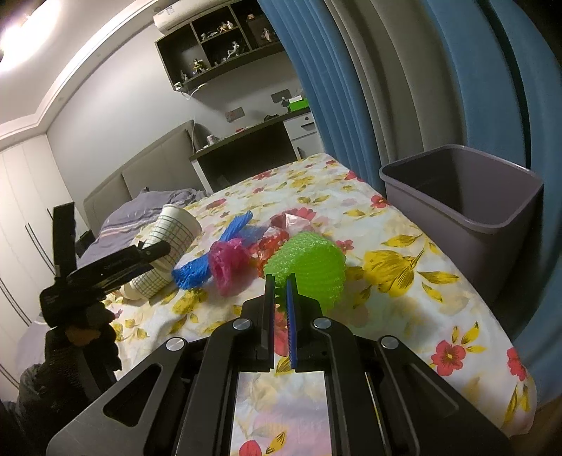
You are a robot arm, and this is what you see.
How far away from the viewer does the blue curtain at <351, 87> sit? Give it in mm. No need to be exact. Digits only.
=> 507
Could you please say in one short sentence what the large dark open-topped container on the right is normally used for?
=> It is normally used for holding rubbish or other items.
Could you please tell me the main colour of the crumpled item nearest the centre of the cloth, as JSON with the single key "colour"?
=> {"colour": "green"}
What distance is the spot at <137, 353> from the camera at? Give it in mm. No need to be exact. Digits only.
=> 222
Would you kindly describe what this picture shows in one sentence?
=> Black robotic equipment is in front of a flower-patterned cloth with several colourful crumpled items on it, in a room with blue and grey curtains and a large dark bin.
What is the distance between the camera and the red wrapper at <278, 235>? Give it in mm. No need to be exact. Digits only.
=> 268
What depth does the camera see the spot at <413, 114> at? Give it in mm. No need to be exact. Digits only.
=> 378
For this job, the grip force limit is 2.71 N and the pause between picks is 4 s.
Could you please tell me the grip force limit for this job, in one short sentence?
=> The grip force limit is 2.71 N.
